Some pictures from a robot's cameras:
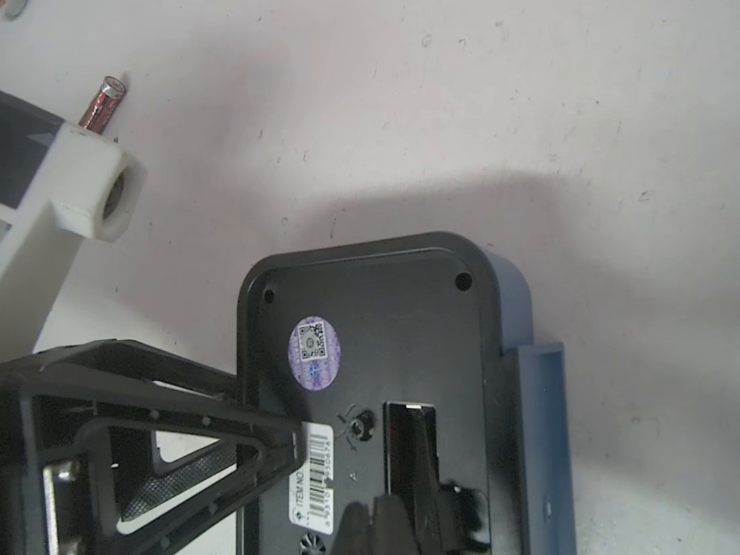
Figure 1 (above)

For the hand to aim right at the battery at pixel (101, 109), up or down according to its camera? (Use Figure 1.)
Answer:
Up.
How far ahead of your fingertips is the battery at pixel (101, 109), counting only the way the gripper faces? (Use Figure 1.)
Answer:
Roughly 24.0 centimetres.
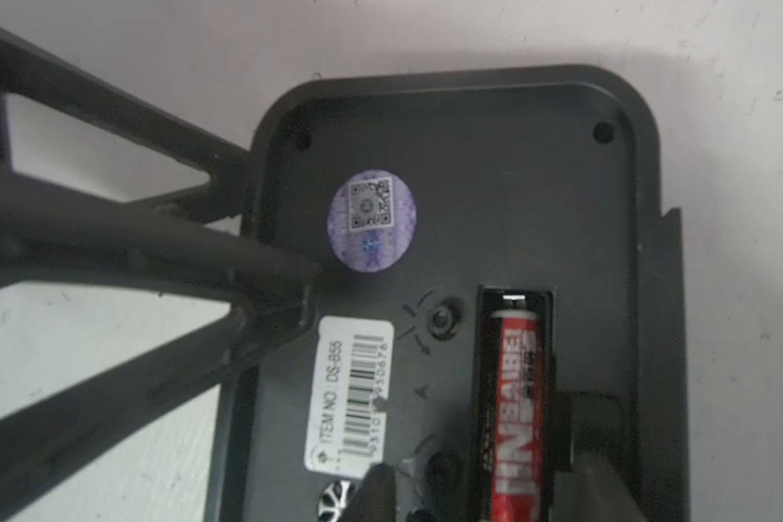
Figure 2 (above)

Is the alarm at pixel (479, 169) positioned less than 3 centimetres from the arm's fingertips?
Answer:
No.
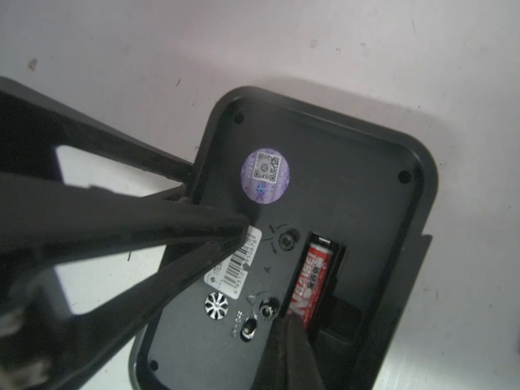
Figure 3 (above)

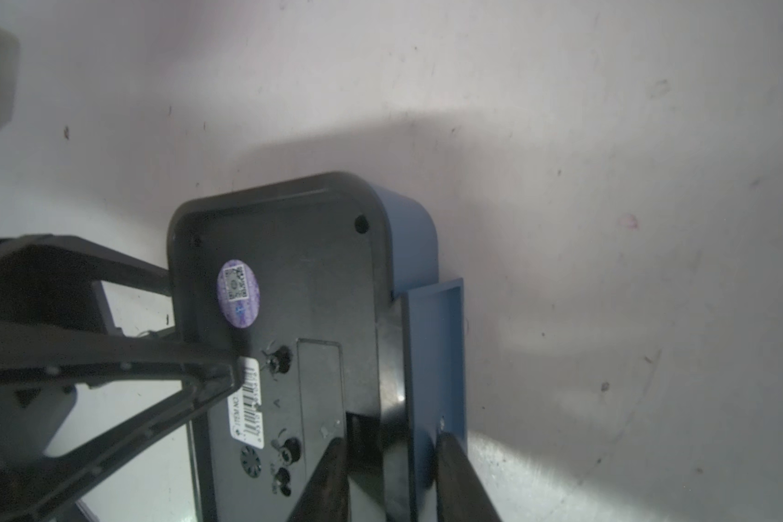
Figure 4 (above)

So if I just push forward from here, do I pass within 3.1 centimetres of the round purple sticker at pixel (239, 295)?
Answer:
No.
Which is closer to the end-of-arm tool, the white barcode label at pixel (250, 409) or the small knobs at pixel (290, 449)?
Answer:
The small knobs.
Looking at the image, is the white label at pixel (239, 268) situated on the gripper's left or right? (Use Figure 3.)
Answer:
Left.
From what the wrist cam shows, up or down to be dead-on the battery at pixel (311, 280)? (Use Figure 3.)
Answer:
Up.
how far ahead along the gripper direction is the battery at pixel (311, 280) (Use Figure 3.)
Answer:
Roughly 1.2 centimetres.
